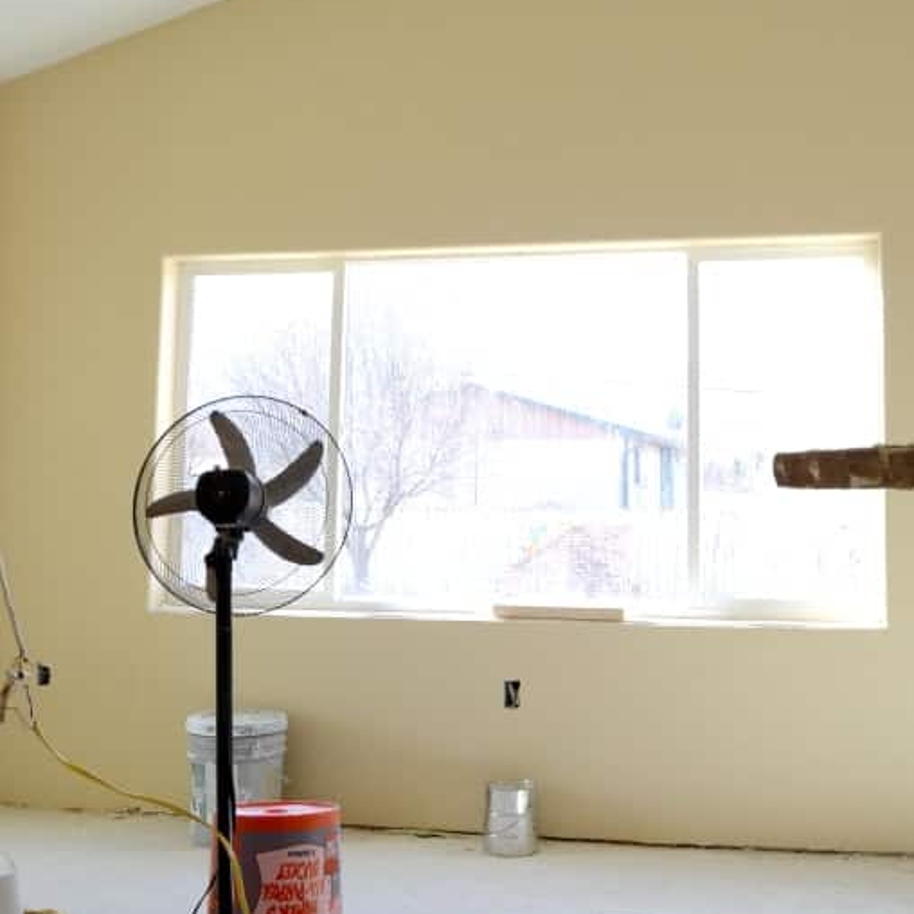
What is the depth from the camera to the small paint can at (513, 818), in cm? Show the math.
Opposite edges: (511, 780), (511, 858)
True size across the line of sight ≈ 24.5 cm
Size in the image = 858 − 780 = 78 px
Focal length ≈ 1270 px
Depth = focal length × true size ÷ size in the image = 1270 × 24.5 ÷ 78 = 398.9 cm
